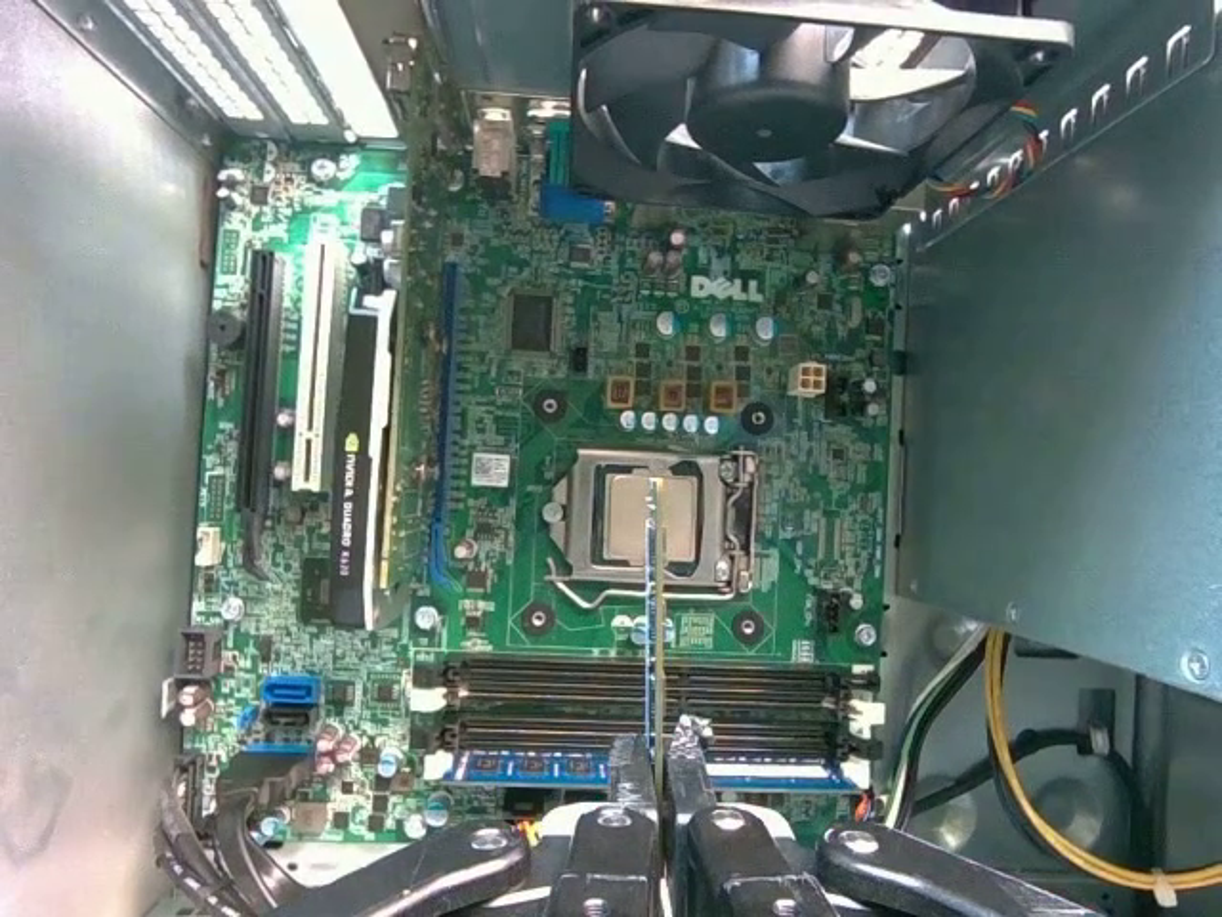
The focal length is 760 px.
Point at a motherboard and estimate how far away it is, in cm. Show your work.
Location: (472, 354)
Opposite edges: (200, 457), (887, 483)
Size in the image = sqrt((887 - 200)**2 + (483 - 457)**2) = 687 px
True size ~ 24.4 cm
Depth = focal length * true size / size in the image = 760 * 24.4 / 687 = 27.0 cm
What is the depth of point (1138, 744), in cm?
28.9
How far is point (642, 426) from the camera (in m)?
0.27
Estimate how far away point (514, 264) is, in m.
0.27
